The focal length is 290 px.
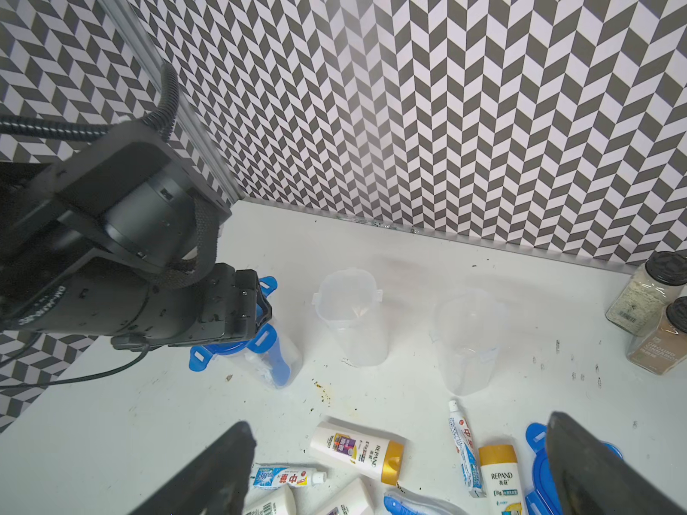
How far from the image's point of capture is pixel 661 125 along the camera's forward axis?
0.31 metres

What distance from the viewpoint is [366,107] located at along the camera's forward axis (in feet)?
1.64

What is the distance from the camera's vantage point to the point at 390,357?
438 mm

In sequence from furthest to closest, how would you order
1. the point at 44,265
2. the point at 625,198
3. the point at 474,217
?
the point at 474,217, the point at 625,198, the point at 44,265

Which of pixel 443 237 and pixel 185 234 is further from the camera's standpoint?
pixel 443 237

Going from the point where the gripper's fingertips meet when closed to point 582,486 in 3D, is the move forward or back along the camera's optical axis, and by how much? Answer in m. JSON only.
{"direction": "back", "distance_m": 0.031}

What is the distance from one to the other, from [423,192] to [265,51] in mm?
359

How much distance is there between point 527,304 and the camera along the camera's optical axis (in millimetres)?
440

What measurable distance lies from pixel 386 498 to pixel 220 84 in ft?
2.41

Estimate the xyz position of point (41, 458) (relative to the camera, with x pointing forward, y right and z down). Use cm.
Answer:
(48.3, -44.3, 27.9)

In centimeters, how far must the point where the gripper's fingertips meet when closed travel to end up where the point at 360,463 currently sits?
30.5

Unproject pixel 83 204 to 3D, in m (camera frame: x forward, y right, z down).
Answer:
(0.175, -0.136, -0.025)

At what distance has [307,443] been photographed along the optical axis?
1.283ft

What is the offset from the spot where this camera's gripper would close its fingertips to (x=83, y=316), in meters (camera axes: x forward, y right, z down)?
(0.107, -0.171, -0.020)

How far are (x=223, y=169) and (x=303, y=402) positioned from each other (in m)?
0.64

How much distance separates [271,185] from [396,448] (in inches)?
24.71

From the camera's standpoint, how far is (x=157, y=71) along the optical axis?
2.214ft

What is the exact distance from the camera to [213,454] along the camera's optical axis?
83 millimetres

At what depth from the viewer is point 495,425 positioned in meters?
0.34

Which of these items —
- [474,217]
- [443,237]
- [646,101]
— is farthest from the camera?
[443,237]

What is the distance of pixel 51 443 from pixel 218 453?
61.7cm

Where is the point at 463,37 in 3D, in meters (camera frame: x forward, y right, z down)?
(0.367, 0.158, -0.268)

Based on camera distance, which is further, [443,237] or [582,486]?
[443,237]

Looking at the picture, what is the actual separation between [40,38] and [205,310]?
0.57 meters

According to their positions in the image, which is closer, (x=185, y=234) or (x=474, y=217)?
(x=185, y=234)

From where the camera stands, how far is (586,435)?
0.07 meters

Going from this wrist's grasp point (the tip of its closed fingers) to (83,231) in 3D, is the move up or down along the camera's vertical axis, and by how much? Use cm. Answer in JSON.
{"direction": "up", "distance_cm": 6.7}
